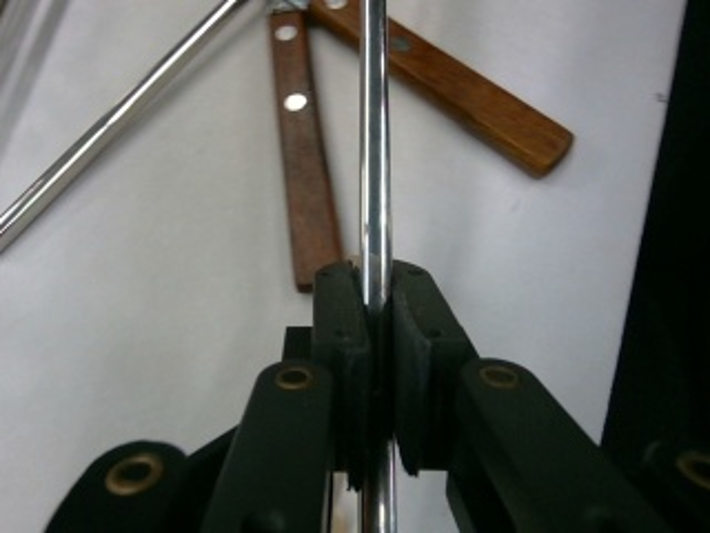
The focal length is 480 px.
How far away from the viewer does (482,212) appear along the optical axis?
0.499 feet

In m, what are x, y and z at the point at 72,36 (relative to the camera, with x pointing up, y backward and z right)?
(0.090, -0.181, -0.110)

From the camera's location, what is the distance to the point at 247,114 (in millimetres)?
167

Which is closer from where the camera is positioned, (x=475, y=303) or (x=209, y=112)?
(x=475, y=303)

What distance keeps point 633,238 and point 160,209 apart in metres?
0.150

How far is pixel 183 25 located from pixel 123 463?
0.171 meters

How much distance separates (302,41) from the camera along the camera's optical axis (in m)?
0.161

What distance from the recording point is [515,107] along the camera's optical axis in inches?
5.81

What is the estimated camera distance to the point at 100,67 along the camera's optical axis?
0.177m

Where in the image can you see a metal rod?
(373, 143)

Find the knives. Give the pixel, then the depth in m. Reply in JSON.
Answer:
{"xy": [302, 156], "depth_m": 0.151}

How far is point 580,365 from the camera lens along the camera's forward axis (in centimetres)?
14.0

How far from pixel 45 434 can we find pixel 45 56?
141 millimetres

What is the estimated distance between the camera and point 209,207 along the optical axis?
161mm

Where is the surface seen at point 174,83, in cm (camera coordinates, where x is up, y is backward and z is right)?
(6.7, -17.3, -6.6)

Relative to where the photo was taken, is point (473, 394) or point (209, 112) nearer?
point (473, 394)

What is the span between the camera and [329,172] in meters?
0.153

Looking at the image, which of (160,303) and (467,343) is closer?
(467,343)

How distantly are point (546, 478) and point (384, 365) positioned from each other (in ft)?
0.146
